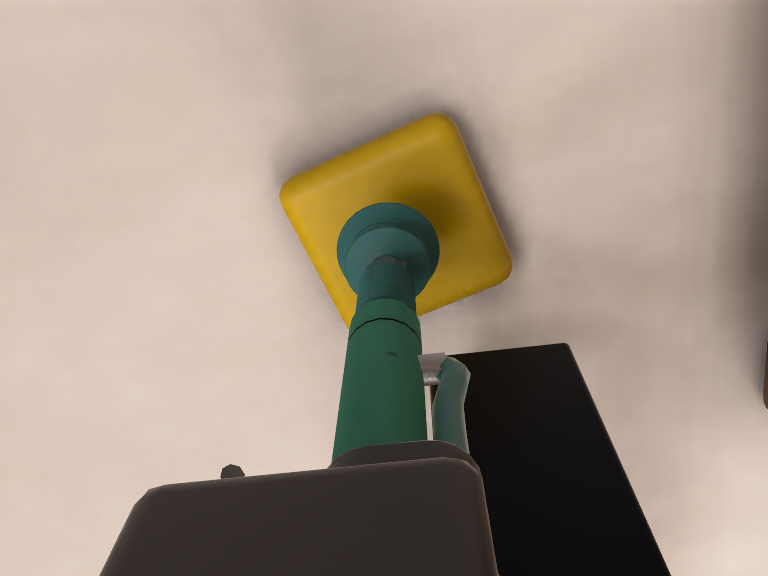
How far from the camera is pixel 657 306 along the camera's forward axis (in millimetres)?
290

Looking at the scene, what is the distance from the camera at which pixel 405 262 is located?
21.2 centimetres

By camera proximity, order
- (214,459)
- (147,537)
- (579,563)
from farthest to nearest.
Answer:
1. (214,459)
2. (579,563)
3. (147,537)

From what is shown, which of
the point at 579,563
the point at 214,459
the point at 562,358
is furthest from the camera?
the point at 214,459

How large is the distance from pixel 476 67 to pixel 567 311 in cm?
10.3

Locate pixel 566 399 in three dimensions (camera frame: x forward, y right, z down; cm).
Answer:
(22.2, 5.6, 3.4)

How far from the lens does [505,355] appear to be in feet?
0.822

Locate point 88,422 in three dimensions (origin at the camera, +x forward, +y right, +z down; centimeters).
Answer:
(31.8, -13.0, 5.9)

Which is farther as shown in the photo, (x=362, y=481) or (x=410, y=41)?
(x=410, y=41)

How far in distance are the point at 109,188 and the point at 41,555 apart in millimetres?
194

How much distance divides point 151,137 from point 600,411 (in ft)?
0.700

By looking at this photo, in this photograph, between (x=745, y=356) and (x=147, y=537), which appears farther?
(x=745, y=356)

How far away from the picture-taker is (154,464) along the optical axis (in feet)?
1.072

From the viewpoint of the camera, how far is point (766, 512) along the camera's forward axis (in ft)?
1.084

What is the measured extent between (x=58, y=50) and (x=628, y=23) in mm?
198

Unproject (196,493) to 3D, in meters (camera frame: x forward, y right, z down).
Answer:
(0.063, -0.016, 0.018)

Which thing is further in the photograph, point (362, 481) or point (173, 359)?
point (173, 359)

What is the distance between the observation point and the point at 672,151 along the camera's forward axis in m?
0.264

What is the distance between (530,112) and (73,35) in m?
0.163

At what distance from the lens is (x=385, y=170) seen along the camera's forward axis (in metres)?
0.253

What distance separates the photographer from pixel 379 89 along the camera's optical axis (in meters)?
0.257

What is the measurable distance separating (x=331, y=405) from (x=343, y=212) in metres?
0.094

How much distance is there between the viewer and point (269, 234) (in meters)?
0.281
